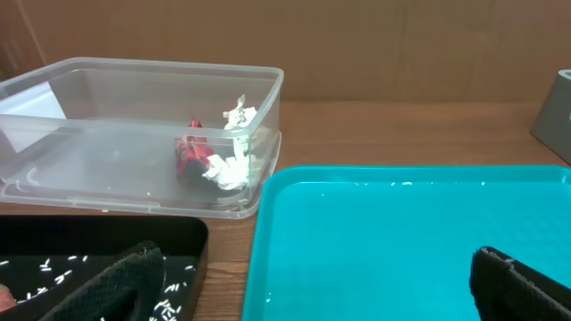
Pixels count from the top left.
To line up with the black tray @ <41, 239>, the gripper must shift left.
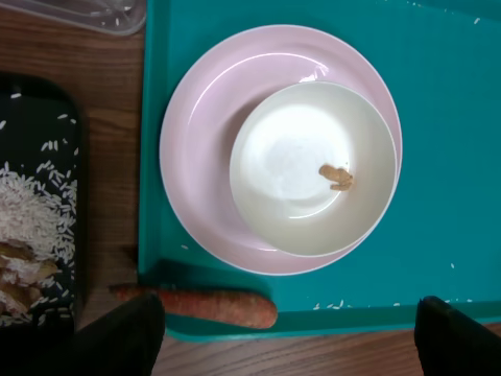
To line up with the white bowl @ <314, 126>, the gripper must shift right.
